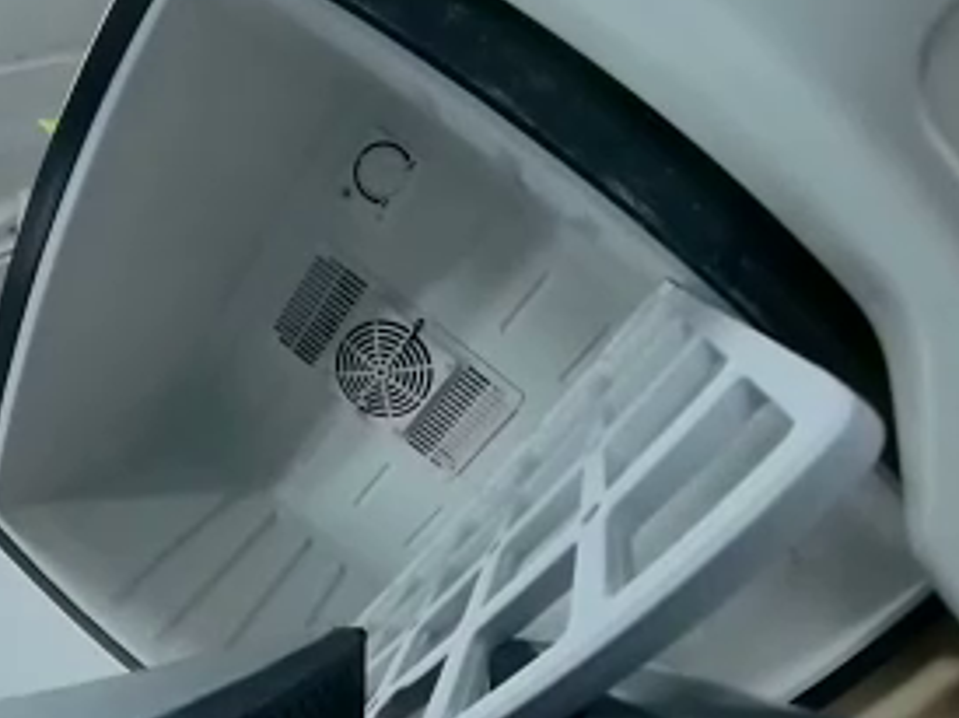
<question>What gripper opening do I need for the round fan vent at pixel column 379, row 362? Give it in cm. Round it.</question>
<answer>8 centimetres</answer>
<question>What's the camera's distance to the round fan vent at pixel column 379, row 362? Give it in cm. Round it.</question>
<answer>42 centimetres</answer>
